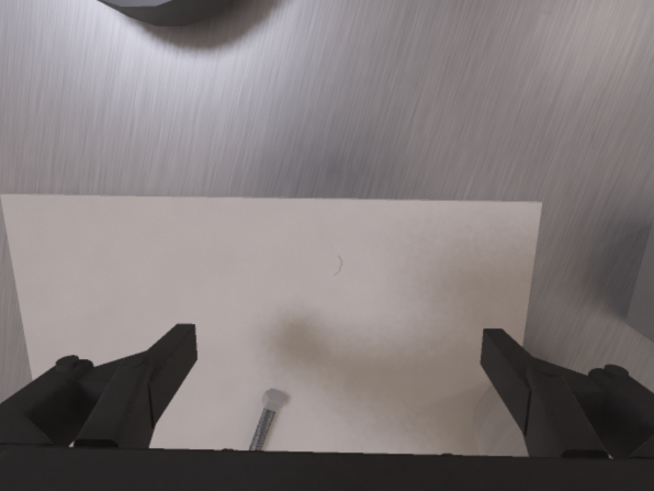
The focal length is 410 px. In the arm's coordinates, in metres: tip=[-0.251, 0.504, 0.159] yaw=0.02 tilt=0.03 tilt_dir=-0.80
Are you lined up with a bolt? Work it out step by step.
Bolt: at (267, 416)
Spot straight below the gripper: (335, 266)
Offset right in the image ≈ -0.031 m
Offset up in the image ≈ -0.072 m
Image right, in the arm's axes = (cos(yaw), sin(yaw)) = (cos(0.02), sin(0.02)) = (1.000, 0.020)
Image up, in the arm's axes = (-sin(yaw), cos(yaw)) = (-0.020, 1.000)
Move = offset right × image right + offset up × image up = -0.031 × (1.000, 0.020) + (-0.072) × (-0.020, 1.000) = (-0.030, -0.073) m
Goal = tip + move = (-0.251, 0.504) + (-0.030, -0.073) = (-0.281, 0.431) m
Length of the move = √((-0.030)² + (-0.073)²) = 0.079 m
Lined up (within 0.02 m)? 0.079 ≥ 0.02, so no
